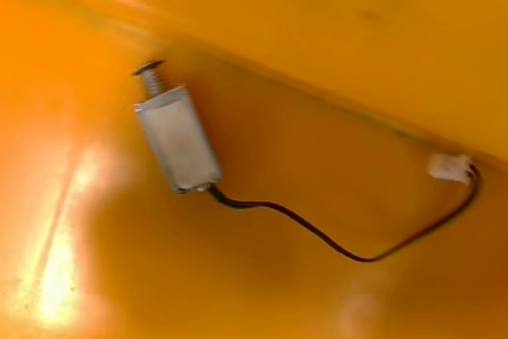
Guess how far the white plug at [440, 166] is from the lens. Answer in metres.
0.117m.
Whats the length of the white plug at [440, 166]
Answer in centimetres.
1.0cm.
